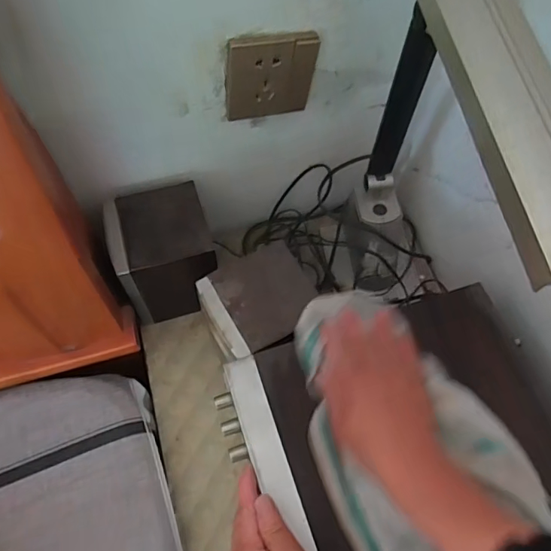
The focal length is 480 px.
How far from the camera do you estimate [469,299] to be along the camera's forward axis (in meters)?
0.472

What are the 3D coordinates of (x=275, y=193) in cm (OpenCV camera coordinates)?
(0.0, -10.4, 61.7)

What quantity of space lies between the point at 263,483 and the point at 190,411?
0.190 m

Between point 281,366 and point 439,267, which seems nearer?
point 281,366

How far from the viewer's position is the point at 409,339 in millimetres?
442

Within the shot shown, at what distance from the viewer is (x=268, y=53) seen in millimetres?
446

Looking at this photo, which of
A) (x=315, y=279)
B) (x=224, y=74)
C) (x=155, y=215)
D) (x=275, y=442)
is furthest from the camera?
(x=315, y=279)

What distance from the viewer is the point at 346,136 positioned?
1.878 feet

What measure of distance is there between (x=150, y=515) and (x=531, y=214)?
435 millimetres

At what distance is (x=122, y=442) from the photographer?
50.8 centimetres

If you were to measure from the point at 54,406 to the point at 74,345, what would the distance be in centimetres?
7.1

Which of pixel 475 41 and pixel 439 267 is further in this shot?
pixel 439 267

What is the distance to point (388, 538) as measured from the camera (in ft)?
1.230

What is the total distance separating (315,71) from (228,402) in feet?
1.111

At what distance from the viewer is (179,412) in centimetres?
57.1

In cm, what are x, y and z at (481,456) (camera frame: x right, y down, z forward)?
(16.3, 14.3, 38.3)

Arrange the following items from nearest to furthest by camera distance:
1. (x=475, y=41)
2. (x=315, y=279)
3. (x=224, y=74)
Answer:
(x=475, y=41) → (x=224, y=74) → (x=315, y=279)

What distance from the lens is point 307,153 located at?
0.590 metres

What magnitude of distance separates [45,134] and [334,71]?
0.291 m

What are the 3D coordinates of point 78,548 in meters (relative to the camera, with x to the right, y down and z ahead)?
(-0.190, 0.263, 0.467)

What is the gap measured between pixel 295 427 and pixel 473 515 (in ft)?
0.514

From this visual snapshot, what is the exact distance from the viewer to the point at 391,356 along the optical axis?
0.422 metres

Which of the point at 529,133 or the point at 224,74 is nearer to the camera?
the point at 529,133
